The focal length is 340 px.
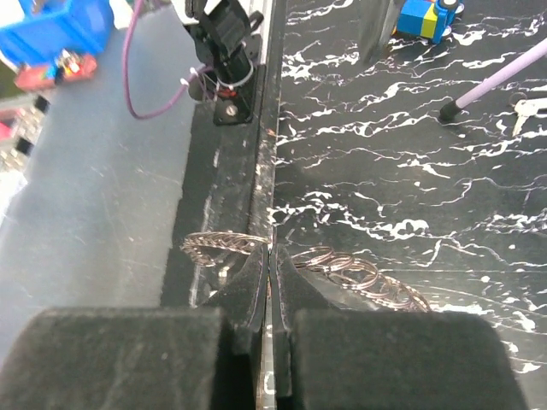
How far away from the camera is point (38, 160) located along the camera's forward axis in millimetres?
673

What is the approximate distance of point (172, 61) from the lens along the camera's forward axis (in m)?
0.672

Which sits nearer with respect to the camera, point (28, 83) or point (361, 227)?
point (361, 227)

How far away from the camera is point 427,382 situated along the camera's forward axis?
0.096 ft

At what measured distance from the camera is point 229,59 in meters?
0.521

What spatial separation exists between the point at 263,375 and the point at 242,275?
3.9 cm

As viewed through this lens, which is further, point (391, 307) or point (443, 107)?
point (443, 107)

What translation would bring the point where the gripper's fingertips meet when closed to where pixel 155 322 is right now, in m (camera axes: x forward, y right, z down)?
(-0.116, -0.010, -0.008)

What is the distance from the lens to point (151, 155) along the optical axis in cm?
58.7

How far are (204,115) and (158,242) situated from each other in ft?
0.766

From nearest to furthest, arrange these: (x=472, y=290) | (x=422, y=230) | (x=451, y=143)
(x=472, y=290) < (x=422, y=230) < (x=451, y=143)

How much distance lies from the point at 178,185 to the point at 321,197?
236 mm

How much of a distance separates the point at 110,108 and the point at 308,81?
0.403 metres

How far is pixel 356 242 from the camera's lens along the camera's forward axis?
42.6cm

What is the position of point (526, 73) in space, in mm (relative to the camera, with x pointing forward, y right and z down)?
(450, 342, -183)

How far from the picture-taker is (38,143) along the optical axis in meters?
0.694

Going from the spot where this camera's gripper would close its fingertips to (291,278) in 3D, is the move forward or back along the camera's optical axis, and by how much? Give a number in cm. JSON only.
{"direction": "back", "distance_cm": 4.8}

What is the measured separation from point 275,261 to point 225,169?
0.425m

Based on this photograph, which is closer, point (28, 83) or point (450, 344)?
point (450, 344)

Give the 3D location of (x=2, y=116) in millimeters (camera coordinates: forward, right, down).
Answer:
(751, -614, -208)

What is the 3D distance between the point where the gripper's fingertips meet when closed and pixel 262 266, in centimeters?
3.6

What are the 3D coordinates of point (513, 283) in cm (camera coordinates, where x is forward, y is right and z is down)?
(36.1, 26.1, 8.1)

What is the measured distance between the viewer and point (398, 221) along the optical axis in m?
0.421

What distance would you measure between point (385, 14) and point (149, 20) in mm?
801

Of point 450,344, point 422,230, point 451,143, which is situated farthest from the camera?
point 451,143

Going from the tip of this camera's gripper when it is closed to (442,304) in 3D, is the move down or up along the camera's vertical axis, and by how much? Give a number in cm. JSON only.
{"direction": "down", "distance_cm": 8.8}

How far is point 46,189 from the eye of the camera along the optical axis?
2.074 feet
